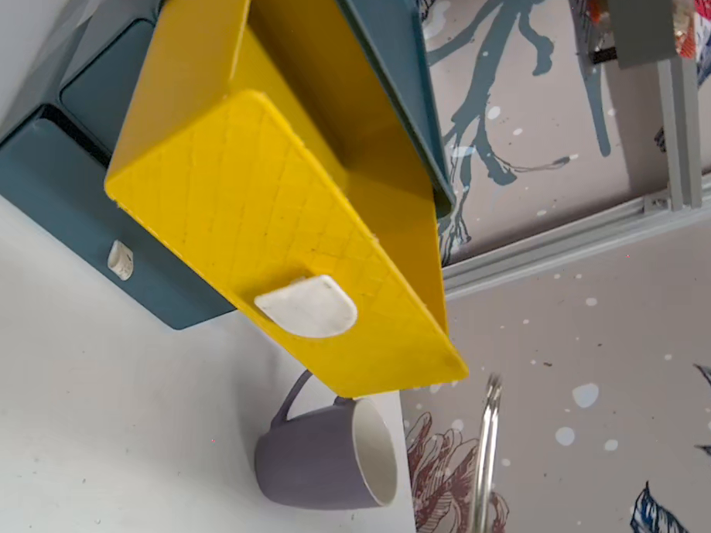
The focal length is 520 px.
Operator: Estimate the distance between the camera and the spot at pixel <16, 32>. Answer in inches. Just the number.
Robot: 13.7
Operator: If you measured straight from the spot at pixel <11, 249> to the spot at pixel <692, 231> with a ruler, what would you get, in inches? Just the number.
Robot: 34.6
Operator: Report the depth value at the spot at pixel <473, 436>. Answer in inches. Just the number.
Robot: 33.8
